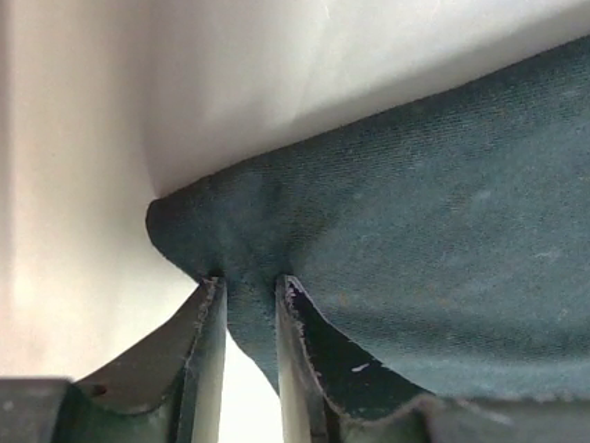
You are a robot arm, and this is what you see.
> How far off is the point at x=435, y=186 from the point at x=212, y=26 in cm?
approx. 6.3 cm
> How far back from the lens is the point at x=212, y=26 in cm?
approx. 11.4 cm
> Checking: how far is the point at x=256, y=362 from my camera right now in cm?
approx. 16.8 cm
